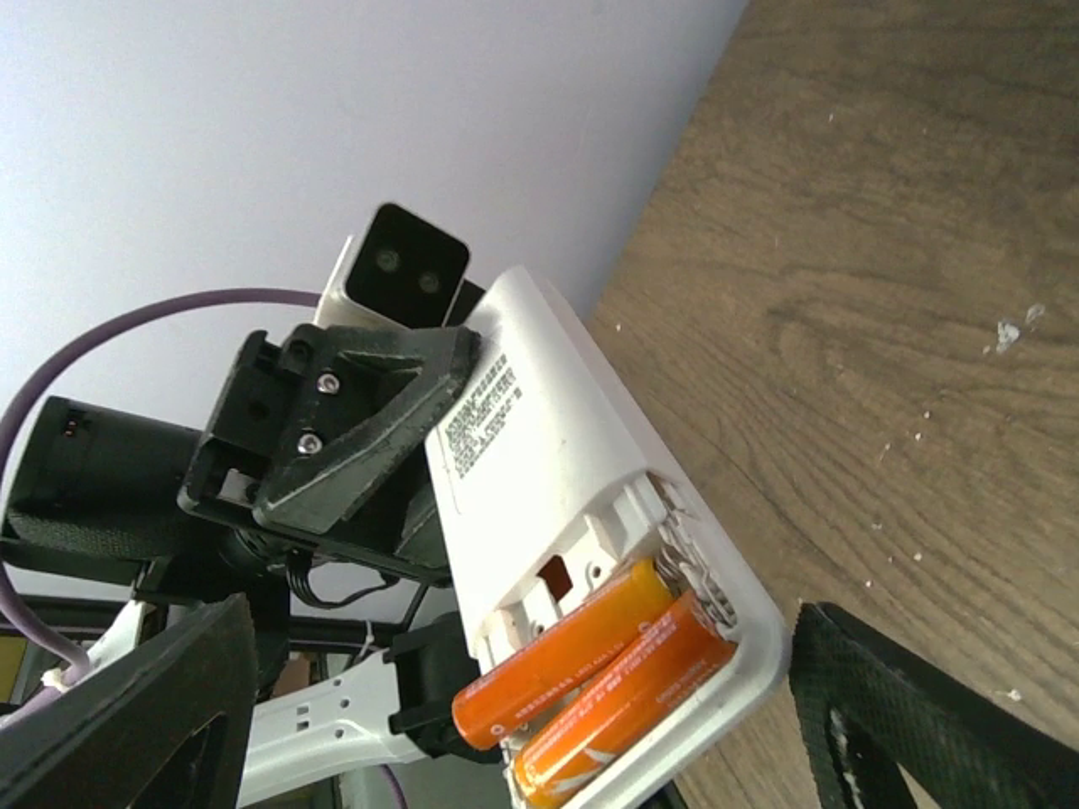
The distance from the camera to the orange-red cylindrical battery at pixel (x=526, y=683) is 10 centimetres.
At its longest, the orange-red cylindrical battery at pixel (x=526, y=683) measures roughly 4 centimetres.
